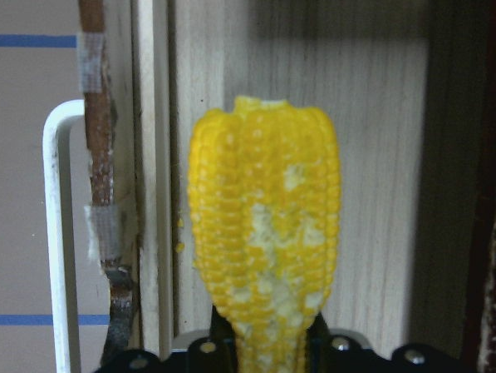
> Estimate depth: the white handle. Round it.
Somewhere near 0.17 m.
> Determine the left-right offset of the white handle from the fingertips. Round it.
Roughly 0.09 m left.
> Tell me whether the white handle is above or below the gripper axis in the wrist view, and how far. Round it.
0.07 m up in the wrist view.
